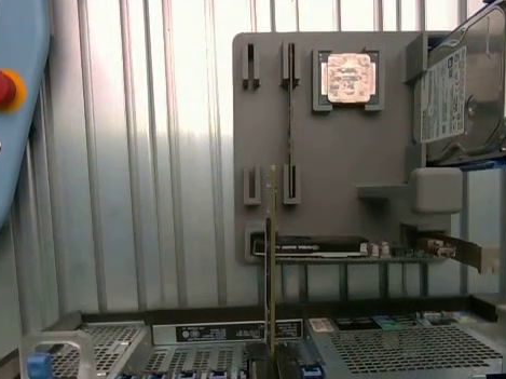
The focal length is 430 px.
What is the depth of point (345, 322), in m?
0.39
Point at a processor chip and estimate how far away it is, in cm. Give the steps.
Position in the image: (350, 71)
Edges: (323, 78), (374, 78)
Apparent size = 374 - 323 = 51 px
Actual size ≈ 4.7 cm
Distance = focal length · actual size / apparent size = 430 · 4.7 / 51 = 39.6 cm
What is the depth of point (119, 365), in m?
0.31
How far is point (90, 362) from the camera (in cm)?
28.6
